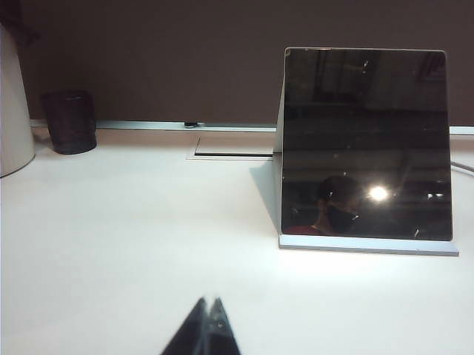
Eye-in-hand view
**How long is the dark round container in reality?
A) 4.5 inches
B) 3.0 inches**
A)

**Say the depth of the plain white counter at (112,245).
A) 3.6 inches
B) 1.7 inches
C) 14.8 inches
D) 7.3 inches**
C)

